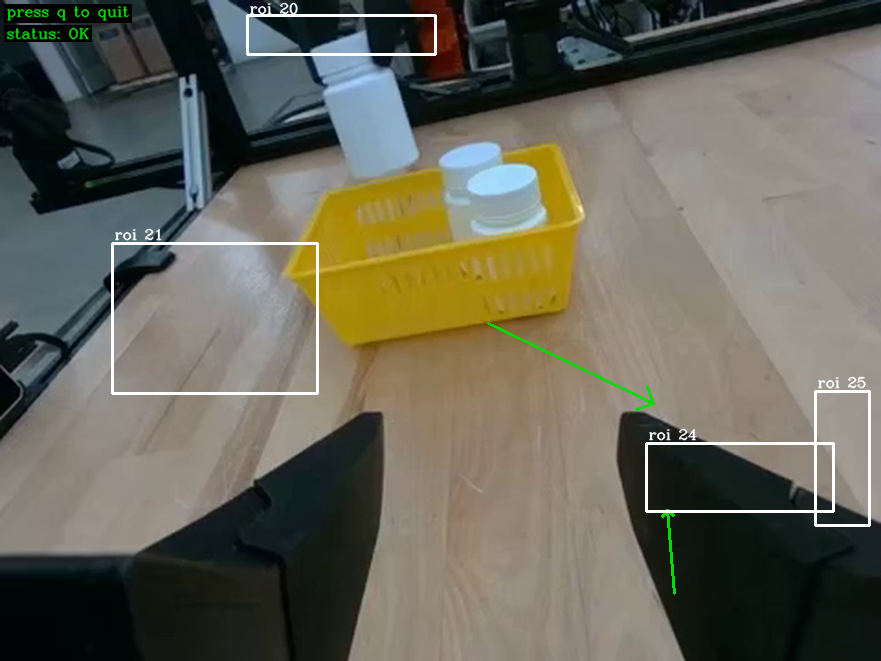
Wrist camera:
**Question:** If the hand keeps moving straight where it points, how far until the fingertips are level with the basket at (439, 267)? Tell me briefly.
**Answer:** 196 mm along the approach axis.

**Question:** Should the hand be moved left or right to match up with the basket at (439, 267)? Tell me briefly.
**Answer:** Confirmed: left.

